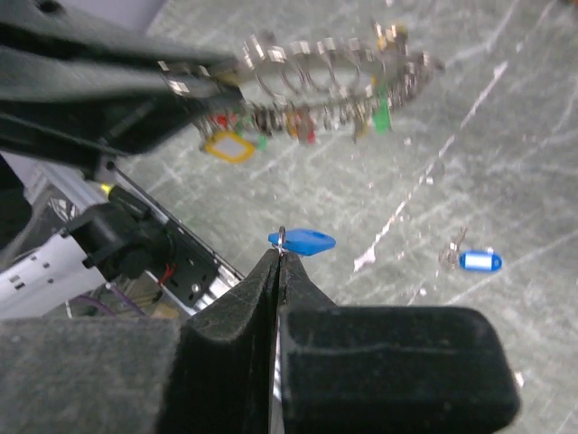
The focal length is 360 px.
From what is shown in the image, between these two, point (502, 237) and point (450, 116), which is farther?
point (450, 116)

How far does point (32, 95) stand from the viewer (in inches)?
5.46

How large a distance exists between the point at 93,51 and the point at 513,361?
498 mm

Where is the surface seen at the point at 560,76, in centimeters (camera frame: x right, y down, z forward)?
(32.4, -16.9, 43.0)

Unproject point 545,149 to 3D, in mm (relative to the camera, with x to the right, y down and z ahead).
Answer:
(304, -79, 427)

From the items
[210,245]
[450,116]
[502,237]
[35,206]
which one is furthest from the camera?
[35,206]

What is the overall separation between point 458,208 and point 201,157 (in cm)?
37.1

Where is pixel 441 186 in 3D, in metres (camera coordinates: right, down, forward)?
(0.186, -0.035, 0.453)

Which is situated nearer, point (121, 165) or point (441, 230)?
point (441, 230)

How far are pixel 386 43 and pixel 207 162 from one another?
43.1 cm

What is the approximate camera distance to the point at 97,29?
147 mm

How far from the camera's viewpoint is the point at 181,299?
0.52 metres

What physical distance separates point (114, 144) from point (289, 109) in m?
0.10

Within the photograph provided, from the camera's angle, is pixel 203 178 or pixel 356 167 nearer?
pixel 356 167

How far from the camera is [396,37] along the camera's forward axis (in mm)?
155

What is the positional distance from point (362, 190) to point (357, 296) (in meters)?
0.14

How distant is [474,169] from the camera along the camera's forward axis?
0.45 m

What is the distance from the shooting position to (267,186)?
1.682 ft

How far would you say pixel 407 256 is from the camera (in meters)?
0.46

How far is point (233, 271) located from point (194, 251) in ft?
0.22

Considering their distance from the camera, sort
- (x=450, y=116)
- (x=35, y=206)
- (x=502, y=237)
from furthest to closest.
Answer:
(x=35, y=206), (x=450, y=116), (x=502, y=237)

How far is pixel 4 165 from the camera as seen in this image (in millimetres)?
244

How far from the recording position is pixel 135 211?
54.0cm
